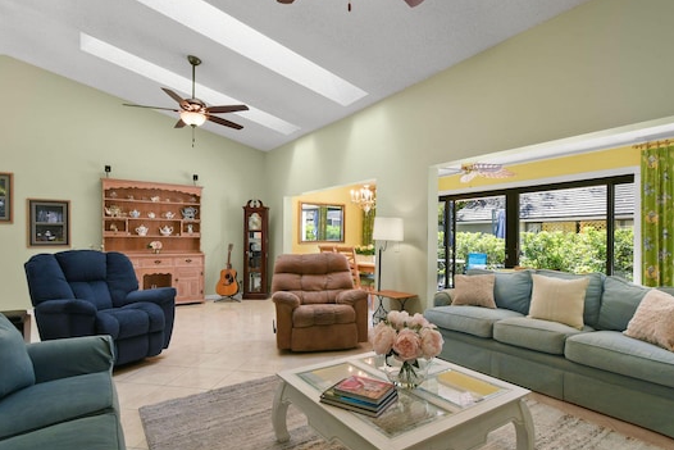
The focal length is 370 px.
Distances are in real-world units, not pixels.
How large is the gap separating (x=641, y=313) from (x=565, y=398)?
817 mm

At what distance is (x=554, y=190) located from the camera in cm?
588

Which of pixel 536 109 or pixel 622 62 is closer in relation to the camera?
pixel 622 62

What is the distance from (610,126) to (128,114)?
22.1ft

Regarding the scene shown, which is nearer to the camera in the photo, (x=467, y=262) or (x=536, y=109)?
(x=536, y=109)

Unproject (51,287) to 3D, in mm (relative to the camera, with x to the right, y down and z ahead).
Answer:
(-2478, 550, 3235)

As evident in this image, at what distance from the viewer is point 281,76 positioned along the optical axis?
4.58 m

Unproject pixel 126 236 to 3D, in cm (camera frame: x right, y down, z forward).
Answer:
(-353, 20, 625)

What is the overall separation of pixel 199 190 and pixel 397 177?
12.8 feet

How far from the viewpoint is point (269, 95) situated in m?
5.17

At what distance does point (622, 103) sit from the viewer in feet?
9.00

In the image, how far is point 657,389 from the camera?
87.5 inches

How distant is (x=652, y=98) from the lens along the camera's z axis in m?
2.59

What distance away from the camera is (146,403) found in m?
2.68

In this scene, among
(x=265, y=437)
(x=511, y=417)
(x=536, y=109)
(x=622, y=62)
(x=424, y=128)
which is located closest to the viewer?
(x=511, y=417)

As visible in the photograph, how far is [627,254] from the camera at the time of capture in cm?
507

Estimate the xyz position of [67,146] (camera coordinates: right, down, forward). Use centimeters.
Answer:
(-420, -121, 588)

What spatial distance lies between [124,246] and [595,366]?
664 centimetres

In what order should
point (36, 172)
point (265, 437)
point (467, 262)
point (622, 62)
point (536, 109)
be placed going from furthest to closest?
point (467, 262) → point (36, 172) → point (536, 109) → point (622, 62) → point (265, 437)

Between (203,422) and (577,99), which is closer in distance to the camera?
(203,422)

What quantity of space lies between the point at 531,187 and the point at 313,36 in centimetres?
446

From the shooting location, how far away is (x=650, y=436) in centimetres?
220

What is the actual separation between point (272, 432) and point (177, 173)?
5630mm
